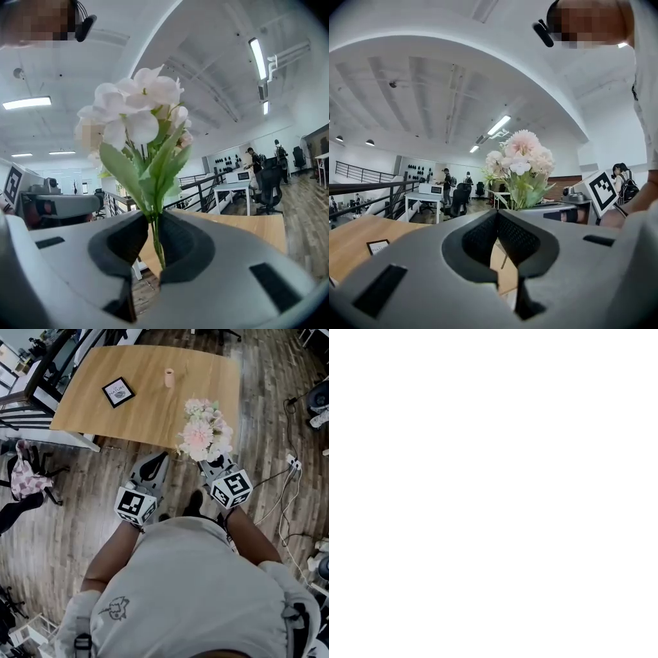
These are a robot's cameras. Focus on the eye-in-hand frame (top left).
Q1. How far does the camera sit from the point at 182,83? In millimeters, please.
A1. Roughly 2159 millimeters from the viewpoint.

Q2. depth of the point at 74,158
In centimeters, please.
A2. About 383.8 centimeters.

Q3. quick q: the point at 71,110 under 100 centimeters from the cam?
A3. no

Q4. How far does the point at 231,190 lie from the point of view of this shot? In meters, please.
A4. Estimated at 1.772 meters.

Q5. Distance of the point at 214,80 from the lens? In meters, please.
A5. 1.987 meters from the camera.

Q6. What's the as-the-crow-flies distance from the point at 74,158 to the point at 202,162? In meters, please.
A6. roughly 7.792 meters

